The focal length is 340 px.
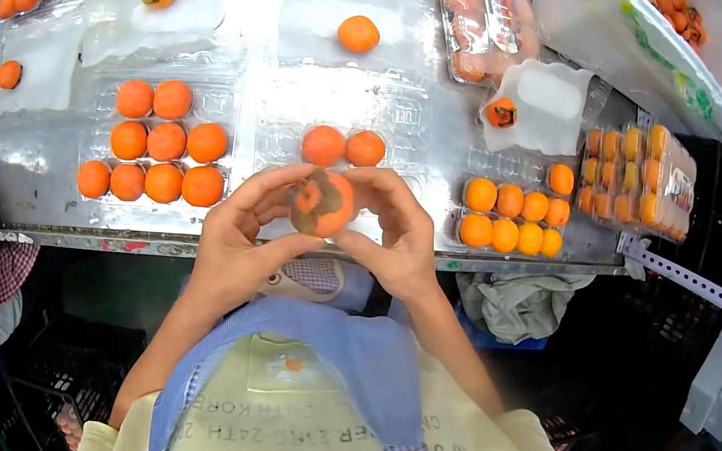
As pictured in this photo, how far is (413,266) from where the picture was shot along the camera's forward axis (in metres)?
0.27

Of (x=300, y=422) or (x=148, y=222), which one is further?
(x=148, y=222)

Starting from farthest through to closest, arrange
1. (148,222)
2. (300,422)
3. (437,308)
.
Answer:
(148,222) > (437,308) > (300,422)

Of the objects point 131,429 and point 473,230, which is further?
point 473,230

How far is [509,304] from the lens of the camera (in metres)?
0.99

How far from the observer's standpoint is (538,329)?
1164mm

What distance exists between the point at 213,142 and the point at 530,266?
0.51 meters

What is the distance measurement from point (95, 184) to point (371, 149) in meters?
0.36

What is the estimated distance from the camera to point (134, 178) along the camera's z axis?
0.35m

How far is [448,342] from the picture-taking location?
312 mm

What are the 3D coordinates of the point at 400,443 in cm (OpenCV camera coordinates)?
(2.7, 12.9, 17.4)

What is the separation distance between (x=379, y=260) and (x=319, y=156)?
199 mm

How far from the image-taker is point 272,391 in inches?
8.08

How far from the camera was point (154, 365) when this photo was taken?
0.24 meters

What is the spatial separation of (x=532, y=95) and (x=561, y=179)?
0.477ft

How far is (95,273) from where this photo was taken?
0.97 meters

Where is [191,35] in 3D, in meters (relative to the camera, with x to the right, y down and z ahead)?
(-0.207, -0.247, 0.346)

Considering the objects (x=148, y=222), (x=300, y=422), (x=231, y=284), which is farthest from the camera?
(x=148, y=222)

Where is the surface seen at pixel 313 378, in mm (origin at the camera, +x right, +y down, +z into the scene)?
(-32, 108, 225)

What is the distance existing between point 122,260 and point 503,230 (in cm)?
112.7

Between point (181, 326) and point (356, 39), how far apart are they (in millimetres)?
368

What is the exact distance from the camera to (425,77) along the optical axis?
444mm

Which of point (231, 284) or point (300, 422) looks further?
point (231, 284)
